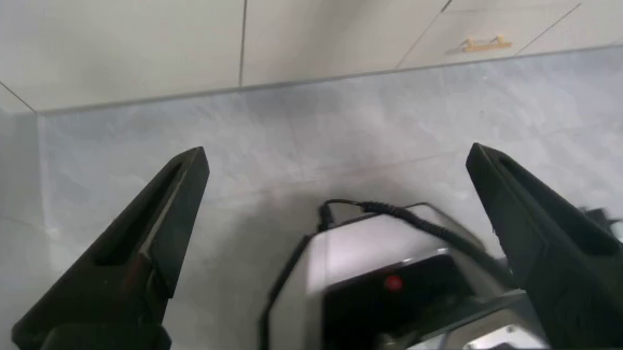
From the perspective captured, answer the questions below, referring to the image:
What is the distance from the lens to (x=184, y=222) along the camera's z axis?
12.5 cm

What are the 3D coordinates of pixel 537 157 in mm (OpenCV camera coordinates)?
(691, -53, 1060)

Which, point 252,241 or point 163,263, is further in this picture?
point 252,241

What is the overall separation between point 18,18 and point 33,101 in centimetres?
21.7

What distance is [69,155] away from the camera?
758 mm

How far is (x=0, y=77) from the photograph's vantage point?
1.802ft

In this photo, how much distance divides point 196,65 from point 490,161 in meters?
0.631

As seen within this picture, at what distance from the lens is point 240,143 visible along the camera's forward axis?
860mm

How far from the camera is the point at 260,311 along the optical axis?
2.513 feet

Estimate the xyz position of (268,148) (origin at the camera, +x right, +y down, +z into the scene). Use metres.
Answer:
(-0.106, -0.066, 0.875)

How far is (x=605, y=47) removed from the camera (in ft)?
4.244

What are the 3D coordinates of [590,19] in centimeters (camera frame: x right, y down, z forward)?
(76.2, -42.5, 93.9)

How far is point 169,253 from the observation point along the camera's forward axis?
110 mm

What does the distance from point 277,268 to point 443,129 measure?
612 millimetres

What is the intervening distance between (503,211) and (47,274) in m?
0.835

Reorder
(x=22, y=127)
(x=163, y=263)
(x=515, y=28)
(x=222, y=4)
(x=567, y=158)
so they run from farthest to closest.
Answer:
(x=567, y=158) → (x=515, y=28) → (x=22, y=127) → (x=222, y=4) → (x=163, y=263)

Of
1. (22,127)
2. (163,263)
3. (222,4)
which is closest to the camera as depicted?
(163,263)

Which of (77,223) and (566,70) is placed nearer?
(77,223)

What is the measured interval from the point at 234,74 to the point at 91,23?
10.85 inches

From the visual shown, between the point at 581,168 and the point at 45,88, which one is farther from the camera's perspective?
the point at 581,168

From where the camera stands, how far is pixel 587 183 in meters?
1.075

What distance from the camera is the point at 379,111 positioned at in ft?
3.211

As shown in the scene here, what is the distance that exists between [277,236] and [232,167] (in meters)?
0.196
